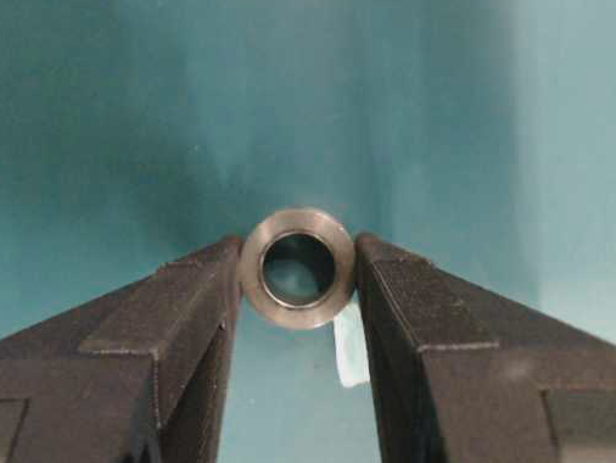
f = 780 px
Find the distance between the point at x=248, y=428 and the point at x=274, y=196. [cm] Answer in JSON.
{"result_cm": 5.3}

For this image, determine the depth of the point at x=289, y=349. [cm] Answer in JSON.
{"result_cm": 17.2}

Let me know the depth of the point at x=530, y=260. [cm] Answer in JSON.
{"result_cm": 16.8}

What's the distance to the point at x=570, y=213 from the camera position? [cm] Answer in JSON.
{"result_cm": 16.6}

In this photo, does the point at x=248, y=428 lie less than 8 cm from the point the shot was taken from? Answer in JSON.
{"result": false}

